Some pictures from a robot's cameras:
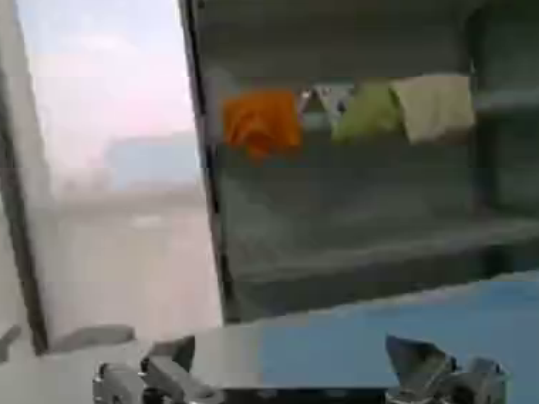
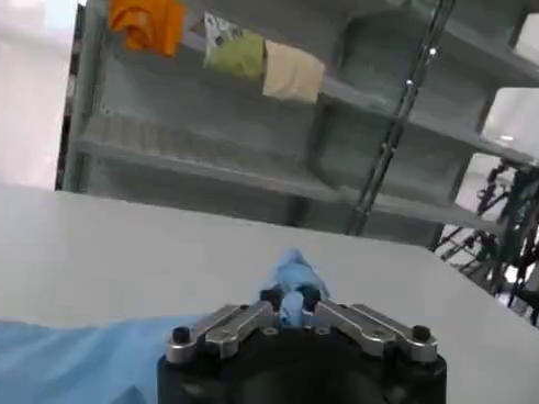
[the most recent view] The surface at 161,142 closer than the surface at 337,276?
No.

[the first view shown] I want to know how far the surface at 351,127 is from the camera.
The camera is 1.16 metres from the surface at 351,127.

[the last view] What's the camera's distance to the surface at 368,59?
1.54 metres from the camera.

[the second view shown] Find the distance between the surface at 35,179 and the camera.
The camera is 1.55 metres from the surface at 35,179.

